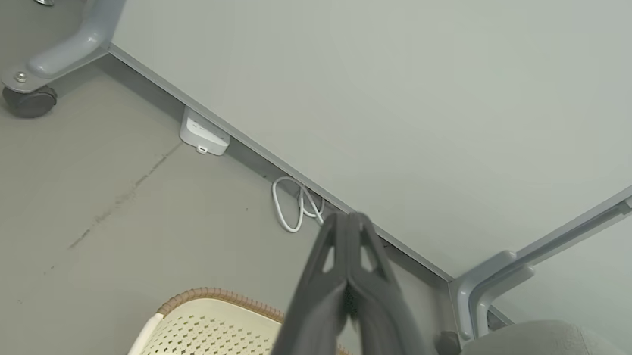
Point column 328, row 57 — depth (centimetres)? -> Somewhere near 65.5 cm.
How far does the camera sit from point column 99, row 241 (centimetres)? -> Looks like 55.2 cm.
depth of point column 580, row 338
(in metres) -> Somewhere near 0.543 m.
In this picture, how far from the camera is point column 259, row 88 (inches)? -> About 28.0 in from the camera.
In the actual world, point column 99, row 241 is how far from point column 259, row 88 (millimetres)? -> Close to 364 mm.
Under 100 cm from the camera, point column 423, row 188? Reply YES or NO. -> YES
